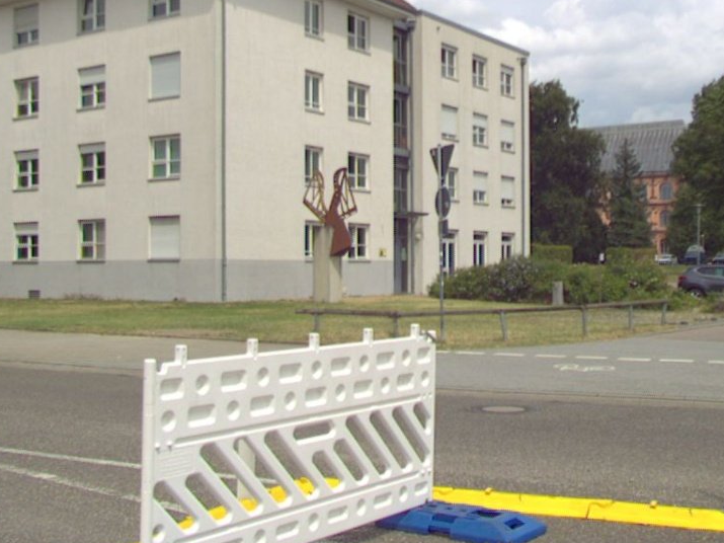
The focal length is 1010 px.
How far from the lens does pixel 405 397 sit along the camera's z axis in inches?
465

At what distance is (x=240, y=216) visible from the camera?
34.0 metres

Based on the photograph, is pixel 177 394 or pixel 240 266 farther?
pixel 240 266

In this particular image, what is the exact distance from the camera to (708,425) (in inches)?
361

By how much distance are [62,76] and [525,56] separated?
80.7ft

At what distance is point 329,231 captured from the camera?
32746 mm

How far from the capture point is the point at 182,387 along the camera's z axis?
44.1 feet

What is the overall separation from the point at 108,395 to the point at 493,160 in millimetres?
38574

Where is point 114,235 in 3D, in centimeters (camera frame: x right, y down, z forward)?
(-871, -125, 3579)

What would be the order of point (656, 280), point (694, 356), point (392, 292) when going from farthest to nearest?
1. point (392, 292)
2. point (656, 280)
3. point (694, 356)

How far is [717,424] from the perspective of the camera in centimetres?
937

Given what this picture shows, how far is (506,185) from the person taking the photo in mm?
50400

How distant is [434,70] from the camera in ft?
146

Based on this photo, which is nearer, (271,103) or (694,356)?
(694,356)

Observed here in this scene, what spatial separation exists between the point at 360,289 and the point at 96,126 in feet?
38.0

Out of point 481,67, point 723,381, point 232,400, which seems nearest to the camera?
point 232,400

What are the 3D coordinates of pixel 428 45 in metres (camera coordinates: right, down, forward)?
(2.94, -9.64, 44.06)

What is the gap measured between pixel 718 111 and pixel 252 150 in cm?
5514

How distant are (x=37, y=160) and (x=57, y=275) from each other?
4323 millimetres

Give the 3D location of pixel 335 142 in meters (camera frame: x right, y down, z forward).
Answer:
(-1.00, -4.79, 38.32)

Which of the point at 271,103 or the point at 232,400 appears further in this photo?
the point at 271,103

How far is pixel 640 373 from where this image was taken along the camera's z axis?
1415 cm

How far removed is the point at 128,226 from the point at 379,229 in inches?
410
